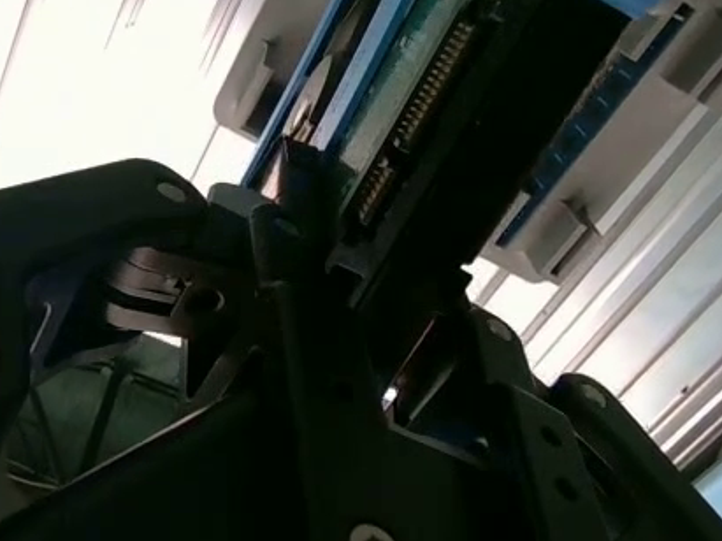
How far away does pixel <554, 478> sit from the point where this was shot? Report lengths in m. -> 0.088
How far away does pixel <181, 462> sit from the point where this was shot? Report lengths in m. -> 0.072
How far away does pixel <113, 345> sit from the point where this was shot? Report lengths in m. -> 0.105
